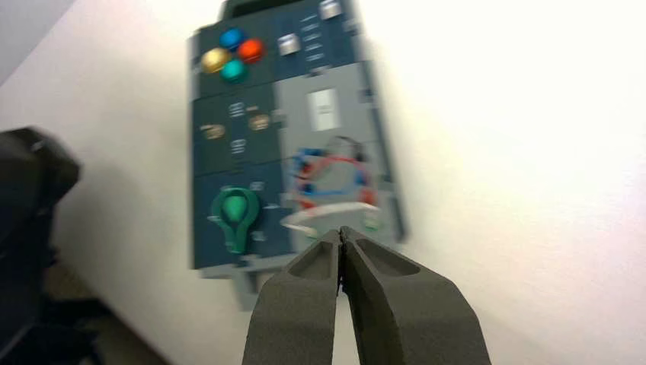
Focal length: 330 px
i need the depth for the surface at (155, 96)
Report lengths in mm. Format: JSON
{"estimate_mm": 516}
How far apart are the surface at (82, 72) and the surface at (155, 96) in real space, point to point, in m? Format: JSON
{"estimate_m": 0.168}
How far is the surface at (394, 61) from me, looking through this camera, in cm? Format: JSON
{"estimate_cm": 45.9}
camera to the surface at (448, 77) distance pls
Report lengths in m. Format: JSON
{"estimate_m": 0.438}
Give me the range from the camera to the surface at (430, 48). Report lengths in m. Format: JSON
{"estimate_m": 0.456}
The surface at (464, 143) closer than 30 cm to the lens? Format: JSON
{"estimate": false}
